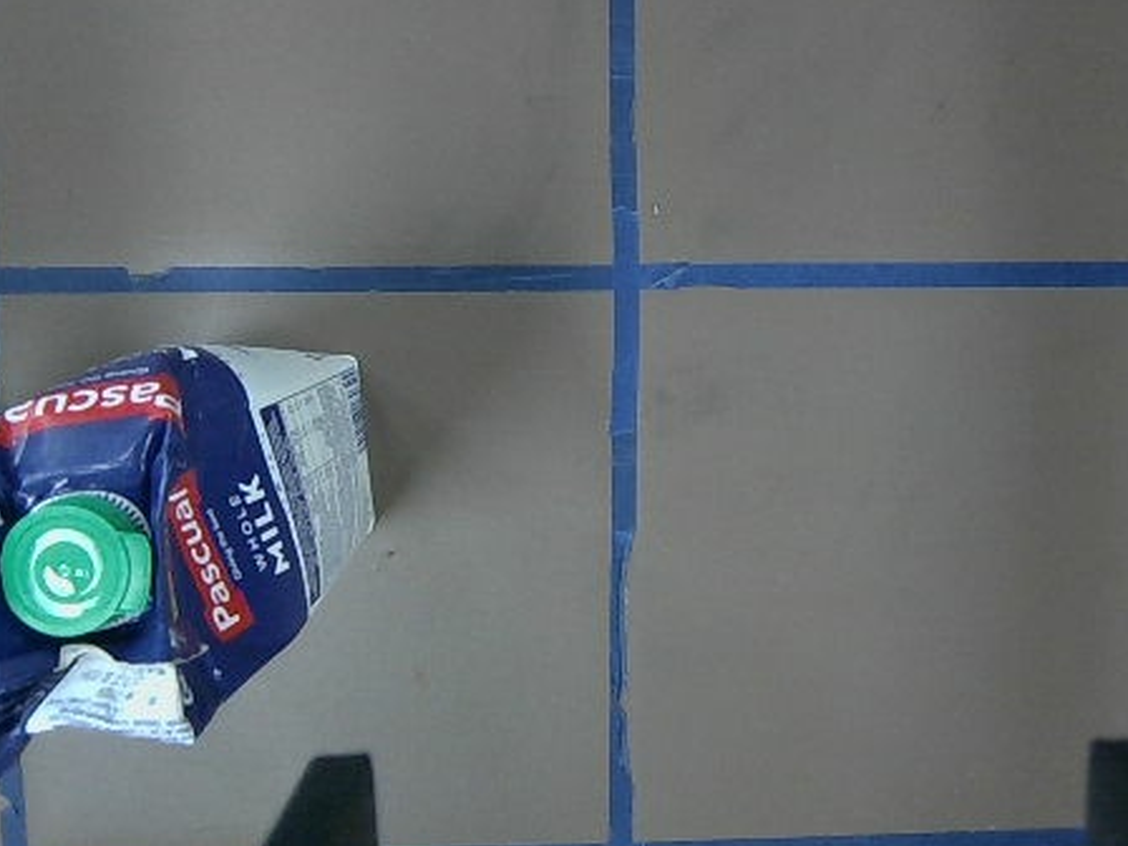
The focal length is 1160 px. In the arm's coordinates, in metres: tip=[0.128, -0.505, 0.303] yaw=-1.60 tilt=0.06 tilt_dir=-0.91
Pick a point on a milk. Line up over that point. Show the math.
Milk: at (157, 542)
Where the gripper would land: (633, 457)
Offset right in the image ≈ -0.119 m
Offset up in the image ≈ 0.010 m (measured in the arm's xy plane; from this camera angle, the point appears below the landing spot)
Image right, in the arm's axes = (cos(yaw), sin(yaw)) = (cos(-1.60), sin(-1.60)) = (-0.029, -1.000)
Image up, in the arm's axes = (-sin(yaw), cos(yaw)) = (1.000, -0.029)
Move = offset right × image right + offset up × image up = -0.119 × (-0.029, -1.000) + 0.010 × (1.000, -0.029) = (0.013, 0.119) m
New position = tip + move = (0.128, -0.505) + (0.013, 0.119) = (0.141, -0.386) m
Distance to move = √(0.013² + 0.119²) = 0.120 m
Lined up before the move (within 0.02 m)? 0.120 ≥ 0.02, so no
